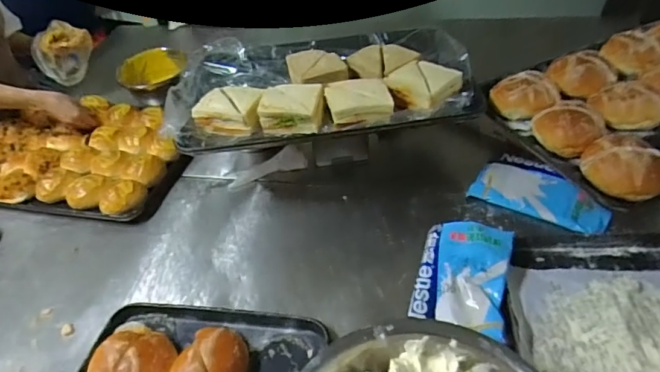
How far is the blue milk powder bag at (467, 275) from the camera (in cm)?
77.2
